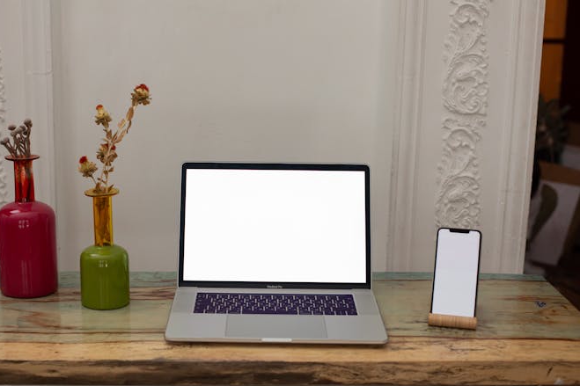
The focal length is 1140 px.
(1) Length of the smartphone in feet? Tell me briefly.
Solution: 0.5 feet, roughly.
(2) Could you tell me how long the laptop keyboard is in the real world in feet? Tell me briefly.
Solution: 0.9 feet.
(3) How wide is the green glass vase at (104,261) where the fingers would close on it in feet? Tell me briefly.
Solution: 0.3 feet wide.
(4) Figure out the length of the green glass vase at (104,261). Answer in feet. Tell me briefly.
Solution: 0.7 feet, roughly.
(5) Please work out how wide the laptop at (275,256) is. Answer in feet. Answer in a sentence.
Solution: That'd be about 1.1 feet.
